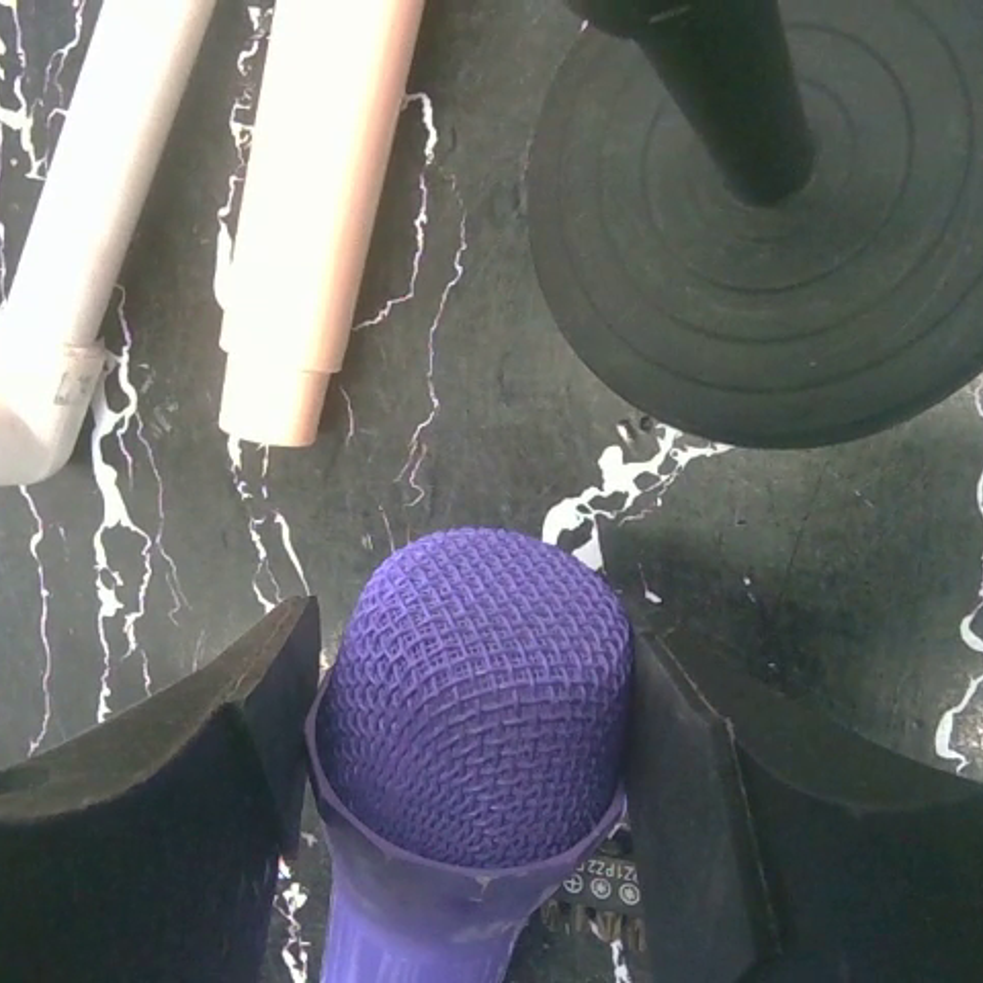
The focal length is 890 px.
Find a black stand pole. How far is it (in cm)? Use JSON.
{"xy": [750, 132], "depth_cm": 13.6}
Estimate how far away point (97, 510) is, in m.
0.279
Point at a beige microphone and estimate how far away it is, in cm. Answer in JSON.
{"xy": [338, 56], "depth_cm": 20.1}
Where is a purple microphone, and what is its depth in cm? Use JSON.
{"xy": [465, 725], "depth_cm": 11.9}
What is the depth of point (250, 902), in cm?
9.0
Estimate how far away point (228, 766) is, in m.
0.082
